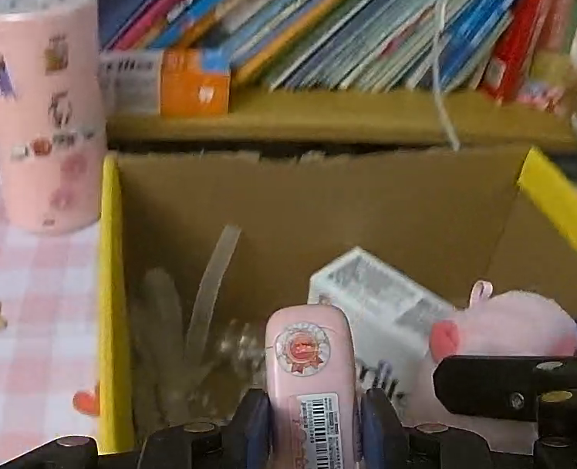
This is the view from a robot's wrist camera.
(1) How long would a straight line from pixel [157, 360] to pixel [516, 386] be?
(A) 18.0 centimetres (B) 12.5 centimetres
Solution: (A) 18.0 centimetres
(2) Camera-to-pixel [472, 183] range?
(A) 32.4 centimetres (B) 70.7 centimetres (C) 154.4 centimetres (D) 337.4 centimetres
Solution: (A) 32.4 centimetres
(3) Assess if pixel [47, 21] is at a larger distance from the camera than pixel [157, 360].
(A) Yes (B) No
Solution: (A) Yes
(4) How far do you reckon pixel [47, 21] is from pixel [219, 198]?
(A) 65.9 centimetres (B) 32.6 centimetres (C) 133.0 centimetres (D) 16.1 centimetres
Solution: (D) 16.1 centimetres
(5) From where this photo was taken, how far away is pixel [219, 198]?
(A) 15.6 centimetres (B) 28.8 centimetres (C) 8.5 centimetres
Solution: (B) 28.8 centimetres
(6) Say the depth of pixel [400, 25].
(A) 51.4 centimetres (B) 108.9 centimetres
Solution: (A) 51.4 centimetres
